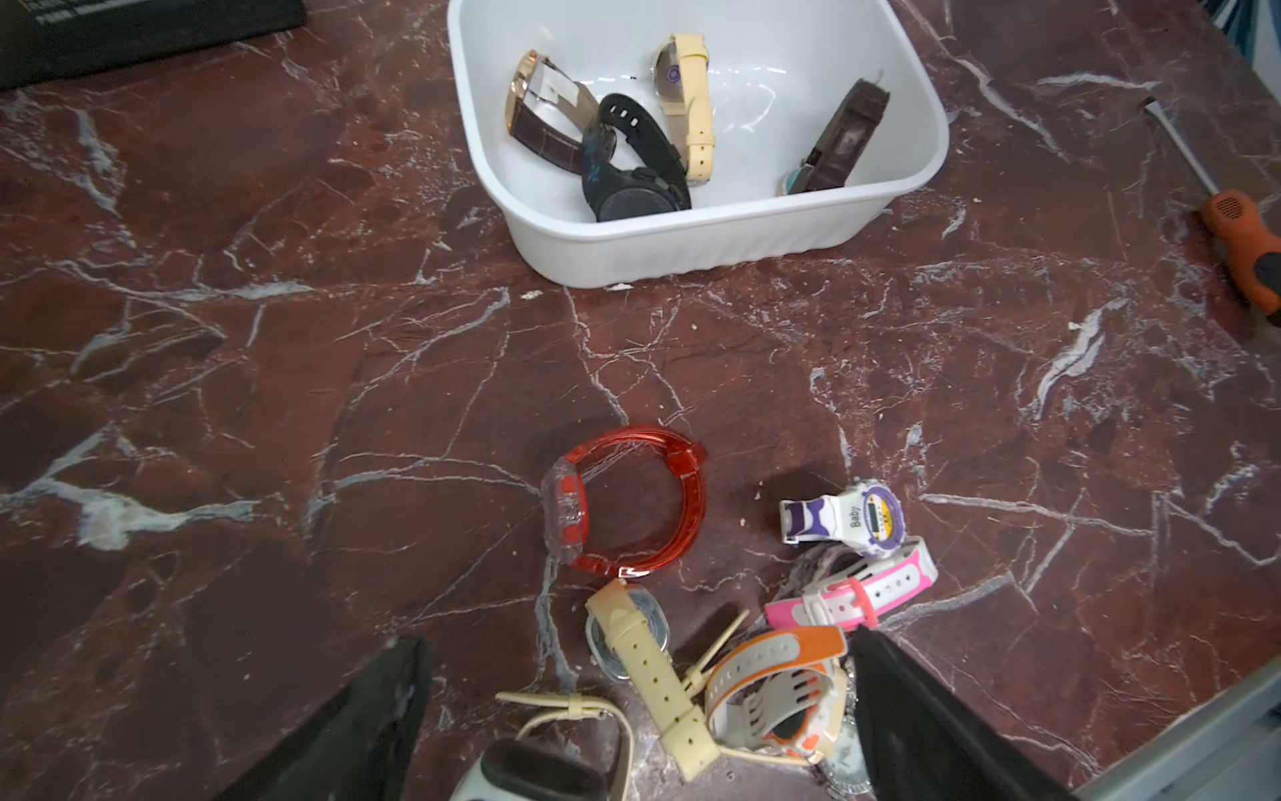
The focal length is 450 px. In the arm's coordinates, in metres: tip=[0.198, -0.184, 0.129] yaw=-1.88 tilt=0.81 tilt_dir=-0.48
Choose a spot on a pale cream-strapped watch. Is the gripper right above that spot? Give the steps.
Pale cream-strapped watch: at (638, 638)
Going straight down, the gripper lands at: (597, 607)
Offset right in the picture ≈ 0.015 m
Offset up in the picture ≈ -0.010 m
Picture right, in the arm's axes = (cos(yaw), sin(yaw)) = (cos(-1.88), sin(-1.88)) = (-0.304, -0.953)
Picture up, in the arm's axes = (-sin(yaw), cos(yaw)) = (0.953, -0.304)
Move = offset right · picture right + offset up · picture up = 0.015 · (-0.304, -0.953) + (-0.010) · (0.953, -0.304) = (-0.014, -0.011) m
Target = tip + move = (0.198, -0.184) + (-0.014, -0.011) = (0.184, -0.195) m
Distance to move = √((-0.014)² + (-0.011)²) = 0.018 m
Lined up (within 0.02 m)? 0.018 < 0.02, so yes
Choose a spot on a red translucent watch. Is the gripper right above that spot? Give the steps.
Red translucent watch: at (630, 506)
Going straight down, the gripper lands at: (597, 607)
Offset right in the picture ≈ 0.017 m
Offset up in the picture ≈ 0.041 m
Picture right, in the arm's axes = (cos(yaw), sin(yaw)) = (cos(-1.88), sin(-1.88)) = (-0.304, -0.953)
Picture up, in the arm's axes = (-sin(yaw), cos(yaw)) = (0.953, -0.304)
Move = offset right · picture right + offset up · picture up = 0.017 · (-0.304, -0.953) + 0.041 · (0.953, -0.304) = (0.034, -0.029) m
Target = tip + move = (0.198, -0.184) + (0.034, -0.029) = (0.232, -0.213) m
Distance to move = √(0.034² + (-0.029)²) = 0.045 m
Lined up (within 0.02 m)? 0.045 ≥ 0.02, so no
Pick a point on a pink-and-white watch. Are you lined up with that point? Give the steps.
Pink-and-white watch: at (860, 589)
Going straight down, the gripper lands at: (597, 607)
Offset right in the picture ≈ 0.108 m
Offset up in the picture ≈ 0.007 m
Picture right, in the arm's axes = (cos(yaw), sin(yaw)) = (cos(-1.88), sin(-1.88)) = (-0.304, -0.953)
Picture up, in the arm's axes = (-sin(yaw), cos(yaw)) = (0.953, -0.304)
Move = offset right · picture right + offset up · picture up = 0.108 · (-0.304, -0.953) + 0.007 · (0.953, -0.304) = (-0.026, -0.105) m
Target = tip + move = (0.198, -0.184) + (-0.026, -0.105) = (0.172, -0.289) m
Distance to move = √((-0.026)² + (-0.105)²) = 0.108 m
Lined up (within 0.02 m)? 0.108 ≥ 0.02, so no
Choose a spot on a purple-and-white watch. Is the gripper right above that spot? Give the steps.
Purple-and-white watch: at (860, 516)
Going straight down, the gripper lands at: (597, 607)
Offset right in the picture ≈ 0.114 m
Offset up in the picture ≈ 0.035 m
Picture right, in the arm's axes = (cos(yaw), sin(yaw)) = (cos(-1.88), sin(-1.88)) = (-0.304, -0.953)
Picture up, in the arm's axes = (-sin(yaw), cos(yaw)) = (0.953, -0.304)
Move = offset right · picture right + offset up · picture up = 0.114 · (-0.304, -0.953) + 0.035 · (0.953, -0.304) = (-0.001, -0.119) m
Target = tip + move = (0.198, -0.184) + (-0.001, -0.119) = (0.197, -0.303) m
Distance to move = √((-0.001)² + (-0.119)²) = 0.119 m
Lined up (within 0.02 m)? 0.119 ≥ 0.02, so no
